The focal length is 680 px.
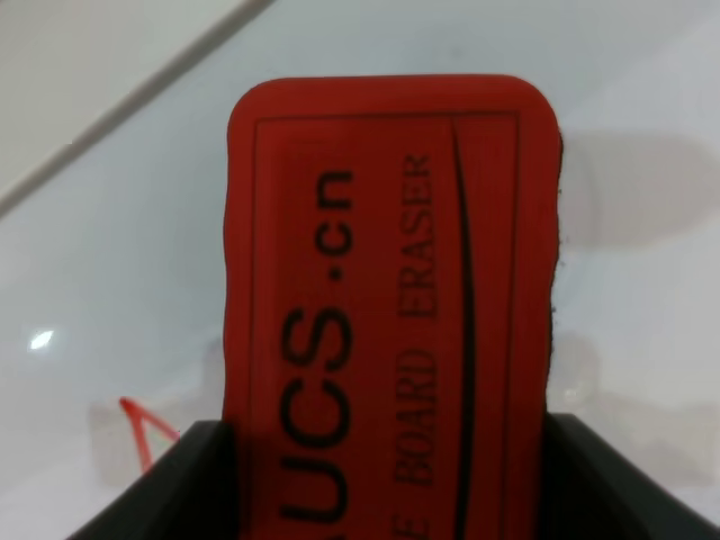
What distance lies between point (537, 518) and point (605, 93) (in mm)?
109

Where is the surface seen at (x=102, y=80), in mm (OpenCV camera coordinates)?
(-63, -46, 169)

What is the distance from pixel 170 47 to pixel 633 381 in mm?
145

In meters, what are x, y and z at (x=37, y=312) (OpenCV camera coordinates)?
(-0.083, 0.012, 0.179)

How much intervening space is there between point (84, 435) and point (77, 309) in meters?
0.035

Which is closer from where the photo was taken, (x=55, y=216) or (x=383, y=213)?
(x=383, y=213)

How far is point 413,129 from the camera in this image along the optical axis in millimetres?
100

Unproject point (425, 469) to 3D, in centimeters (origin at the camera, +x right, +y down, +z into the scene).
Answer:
(1.0, 3.0, 10.1)

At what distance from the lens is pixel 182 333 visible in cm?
18.0

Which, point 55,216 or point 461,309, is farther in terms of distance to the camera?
point 55,216

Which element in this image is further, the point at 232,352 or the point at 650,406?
the point at 650,406

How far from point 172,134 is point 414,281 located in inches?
3.80

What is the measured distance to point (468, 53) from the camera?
16.7cm

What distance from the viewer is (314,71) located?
169mm

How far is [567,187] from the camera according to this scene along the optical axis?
173mm

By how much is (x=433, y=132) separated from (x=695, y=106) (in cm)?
10.2

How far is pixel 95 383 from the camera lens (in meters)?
0.182

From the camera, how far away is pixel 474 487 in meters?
0.101

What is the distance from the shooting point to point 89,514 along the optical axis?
189 mm

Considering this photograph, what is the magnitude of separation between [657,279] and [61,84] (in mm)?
157

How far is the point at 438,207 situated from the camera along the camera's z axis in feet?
0.326
